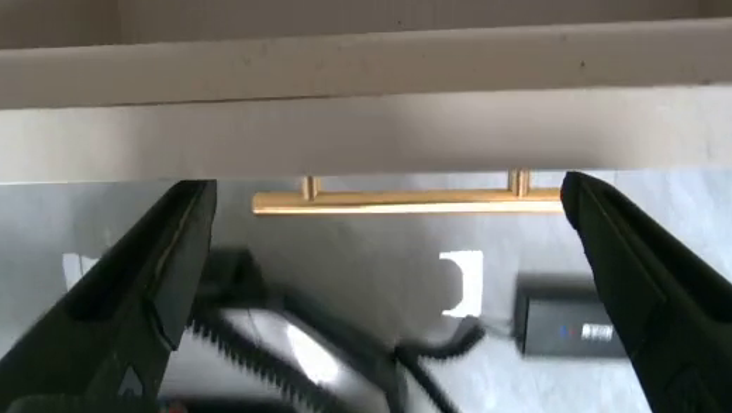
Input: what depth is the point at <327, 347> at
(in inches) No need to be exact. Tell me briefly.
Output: The point at <327, 347> sits 18 inches from the camera.
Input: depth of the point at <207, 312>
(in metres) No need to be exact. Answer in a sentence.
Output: The point at <207, 312> lies at roughly 0.45 metres from the camera.
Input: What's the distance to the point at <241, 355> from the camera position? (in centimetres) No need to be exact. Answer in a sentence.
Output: The point at <241, 355> appears at a camera distance of 46 centimetres.
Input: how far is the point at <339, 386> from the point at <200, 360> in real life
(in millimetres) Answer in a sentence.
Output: The direct distance between the point at <200, 360> and the point at <339, 386> works out to 142 millimetres.
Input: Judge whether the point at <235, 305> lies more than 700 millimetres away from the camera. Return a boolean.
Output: False
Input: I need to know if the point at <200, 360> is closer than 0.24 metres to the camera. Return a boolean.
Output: False
